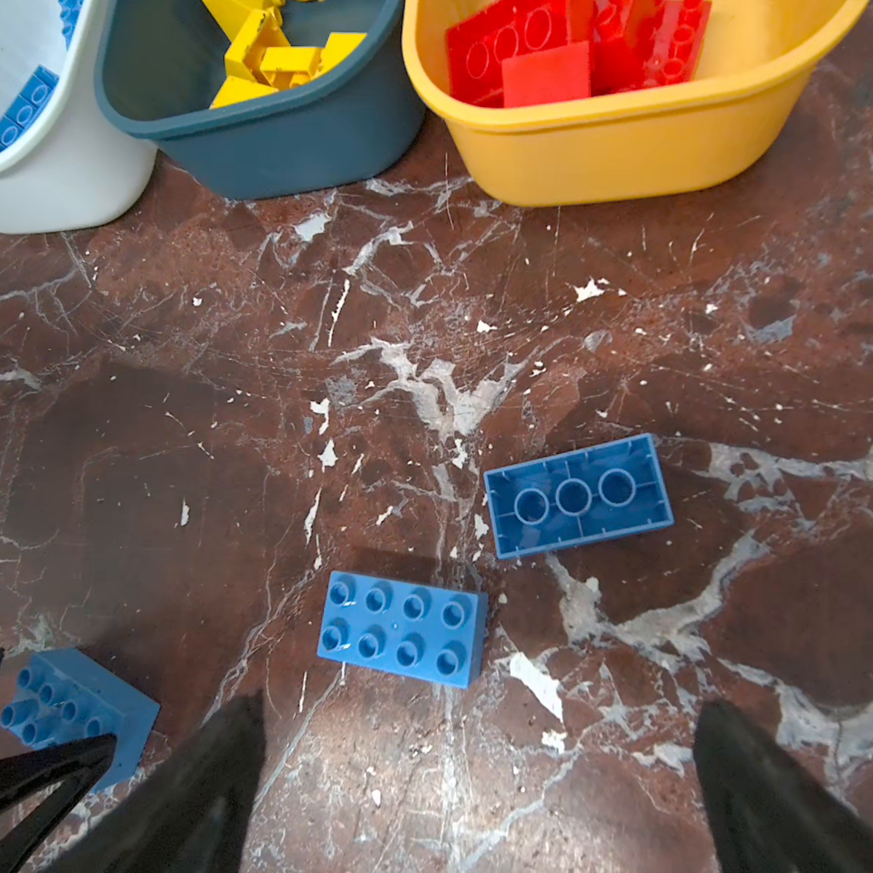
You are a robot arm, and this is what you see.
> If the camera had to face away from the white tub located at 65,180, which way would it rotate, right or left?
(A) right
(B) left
A
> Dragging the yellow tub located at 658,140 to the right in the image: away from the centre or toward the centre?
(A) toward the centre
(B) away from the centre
B
